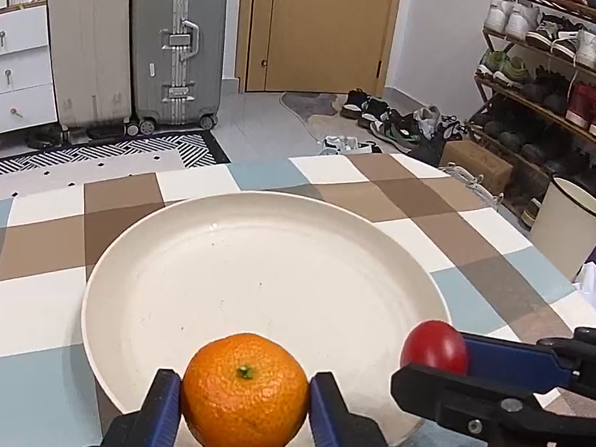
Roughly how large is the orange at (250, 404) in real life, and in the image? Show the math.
Real span ≈ 3.9 cm
Edges: (197, 351), (289, 443)
Span in pixels = √((289 − 197)² + (443 − 351)²) = 130 px
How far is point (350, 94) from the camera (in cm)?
183.2
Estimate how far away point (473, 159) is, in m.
1.222
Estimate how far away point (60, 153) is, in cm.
134.6
